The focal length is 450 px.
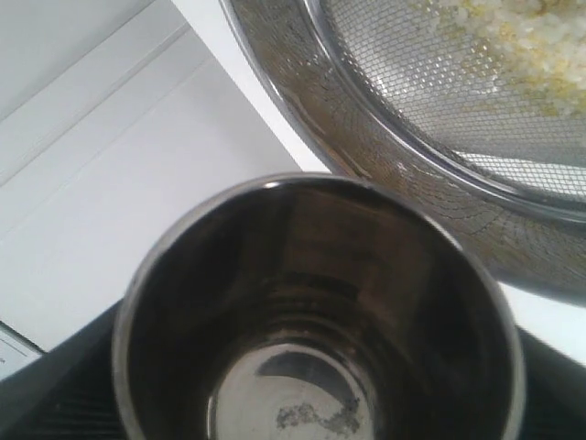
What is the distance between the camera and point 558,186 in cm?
19.9

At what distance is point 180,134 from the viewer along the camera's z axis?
2.582 ft

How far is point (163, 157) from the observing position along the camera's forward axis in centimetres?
77.4

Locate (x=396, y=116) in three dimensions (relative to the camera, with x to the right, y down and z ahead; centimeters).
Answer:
(5.5, -4.3, 23.4)

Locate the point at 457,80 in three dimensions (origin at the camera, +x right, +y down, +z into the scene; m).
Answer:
(0.075, -0.054, 0.206)

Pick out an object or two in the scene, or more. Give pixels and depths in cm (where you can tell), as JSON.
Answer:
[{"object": "sieve", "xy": [385, 137], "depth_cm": 23.4}, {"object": "small steel cup", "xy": [311, 303]}]

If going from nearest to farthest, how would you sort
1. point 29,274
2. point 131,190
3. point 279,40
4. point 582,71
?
point 582,71
point 279,40
point 29,274
point 131,190

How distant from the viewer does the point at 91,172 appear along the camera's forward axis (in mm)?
715

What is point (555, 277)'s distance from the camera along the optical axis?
0.591ft

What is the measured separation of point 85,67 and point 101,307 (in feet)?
1.247

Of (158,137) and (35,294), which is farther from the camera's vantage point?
(158,137)

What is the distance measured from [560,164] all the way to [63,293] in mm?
714

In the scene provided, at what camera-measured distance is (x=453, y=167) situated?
0.745ft

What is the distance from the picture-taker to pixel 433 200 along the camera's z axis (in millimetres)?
222

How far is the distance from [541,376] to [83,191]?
0.738 m

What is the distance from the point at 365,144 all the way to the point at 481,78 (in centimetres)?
6.0

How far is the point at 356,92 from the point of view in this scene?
0.761ft

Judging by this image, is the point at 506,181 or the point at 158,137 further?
the point at 158,137
